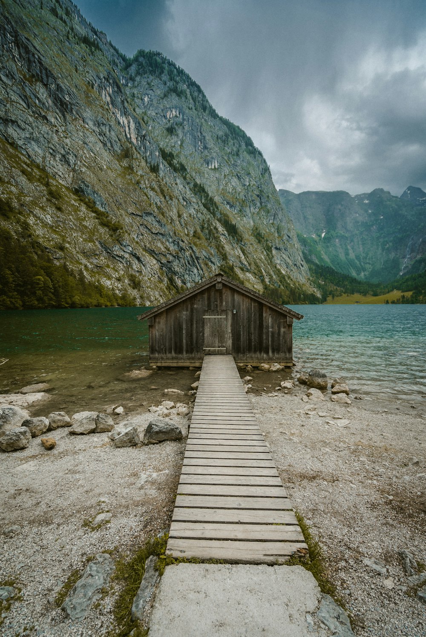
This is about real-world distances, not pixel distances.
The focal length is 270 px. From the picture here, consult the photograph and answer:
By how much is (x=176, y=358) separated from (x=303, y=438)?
11.6 meters

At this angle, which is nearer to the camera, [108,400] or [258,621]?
[258,621]

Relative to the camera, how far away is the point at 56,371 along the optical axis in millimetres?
19125

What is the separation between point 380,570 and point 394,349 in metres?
30.1

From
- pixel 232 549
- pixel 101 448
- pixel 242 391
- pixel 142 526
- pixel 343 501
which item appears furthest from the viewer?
pixel 242 391

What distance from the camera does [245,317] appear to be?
1886 cm

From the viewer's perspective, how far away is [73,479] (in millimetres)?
6656

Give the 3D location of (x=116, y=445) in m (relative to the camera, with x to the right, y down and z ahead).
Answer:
(-3.00, 3.94, 8.35)

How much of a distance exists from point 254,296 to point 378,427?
416 inches

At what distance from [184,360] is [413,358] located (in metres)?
20.9

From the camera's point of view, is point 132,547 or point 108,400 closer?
point 132,547

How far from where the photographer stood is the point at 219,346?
19.1 metres

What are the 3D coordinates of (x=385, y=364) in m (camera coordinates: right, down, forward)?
(14.16, 3.78, 22.19)

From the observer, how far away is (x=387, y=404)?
44.0ft

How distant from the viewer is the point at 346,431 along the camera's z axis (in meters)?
9.90

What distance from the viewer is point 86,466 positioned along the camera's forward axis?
23.9 feet

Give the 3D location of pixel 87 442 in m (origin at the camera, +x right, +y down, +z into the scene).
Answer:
(-4.07, 4.02, 8.72)

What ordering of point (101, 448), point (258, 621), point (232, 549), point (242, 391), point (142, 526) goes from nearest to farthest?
point (258, 621) → point (232, 549) → point (142, 526) → point (101, 448) → point (242, 391)

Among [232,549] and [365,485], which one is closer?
[232,549]

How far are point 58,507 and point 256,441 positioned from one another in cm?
476

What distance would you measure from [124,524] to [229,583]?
2.44m

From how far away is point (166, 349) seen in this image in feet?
63.1

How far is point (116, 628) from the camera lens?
326 centimetres
